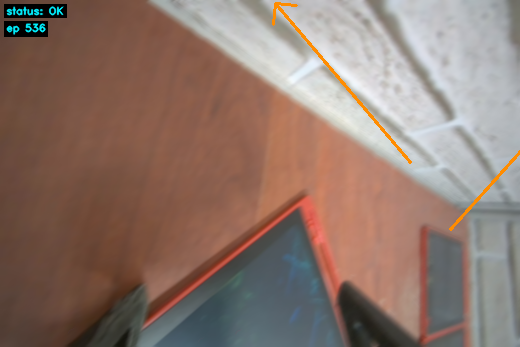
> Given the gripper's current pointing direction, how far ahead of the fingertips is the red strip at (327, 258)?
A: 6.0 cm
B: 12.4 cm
A: 6.0 cm
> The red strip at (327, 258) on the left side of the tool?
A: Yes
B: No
B: No
